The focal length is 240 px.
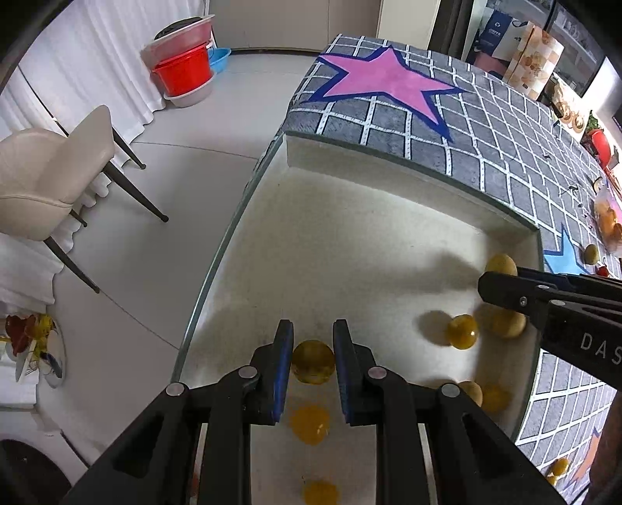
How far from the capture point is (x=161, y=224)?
0.78 meters

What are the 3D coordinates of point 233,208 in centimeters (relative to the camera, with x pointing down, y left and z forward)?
(-20.0, 28.2, 79.4)

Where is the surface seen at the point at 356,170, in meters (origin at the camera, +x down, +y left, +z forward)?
(-0.066, -0.030, 0.157)

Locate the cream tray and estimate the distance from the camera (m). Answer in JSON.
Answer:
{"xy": [350, 249], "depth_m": 0.151}

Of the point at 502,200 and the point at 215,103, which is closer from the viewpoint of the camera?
the point at 502,200

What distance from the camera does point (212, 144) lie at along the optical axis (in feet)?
2.95

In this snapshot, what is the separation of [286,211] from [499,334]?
0.565 feet

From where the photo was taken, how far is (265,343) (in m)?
0.13

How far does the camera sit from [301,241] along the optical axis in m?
0.15

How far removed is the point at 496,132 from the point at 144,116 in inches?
61.97

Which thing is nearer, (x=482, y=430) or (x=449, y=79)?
(x=482, y=430)

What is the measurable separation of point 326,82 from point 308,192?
0.542 ft

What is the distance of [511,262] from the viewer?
0.11 metres

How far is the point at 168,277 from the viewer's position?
28.38 inches

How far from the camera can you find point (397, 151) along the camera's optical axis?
0.586 ft

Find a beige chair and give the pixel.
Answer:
(47, 183)

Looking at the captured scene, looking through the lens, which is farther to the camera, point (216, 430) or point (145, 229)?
point (145, 229)

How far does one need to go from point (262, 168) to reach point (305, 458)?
18.0 cm

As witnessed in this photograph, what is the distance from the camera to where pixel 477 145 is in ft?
0.62

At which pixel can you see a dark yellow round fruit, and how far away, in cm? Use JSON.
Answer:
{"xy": [313, 362], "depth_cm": 10.5}
